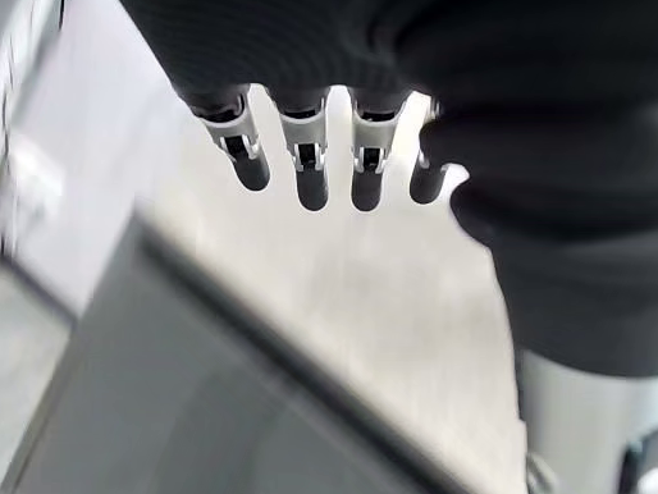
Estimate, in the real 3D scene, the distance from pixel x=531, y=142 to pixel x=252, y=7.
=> Straight line: 4.8 cm.
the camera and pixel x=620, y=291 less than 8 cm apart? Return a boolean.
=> true
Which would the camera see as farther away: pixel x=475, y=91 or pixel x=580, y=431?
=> Pixel x=580, y=431, it's more distant.
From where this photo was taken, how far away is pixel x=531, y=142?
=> Around 5.3 cm.
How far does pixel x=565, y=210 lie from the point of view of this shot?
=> I'd estimate 5.7 cm.
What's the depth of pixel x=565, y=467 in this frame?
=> That's 9.0 cm.
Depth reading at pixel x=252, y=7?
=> Its depth is about 6.6 cm.
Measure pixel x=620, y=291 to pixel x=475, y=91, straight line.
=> The distance is about 3.7 cm.
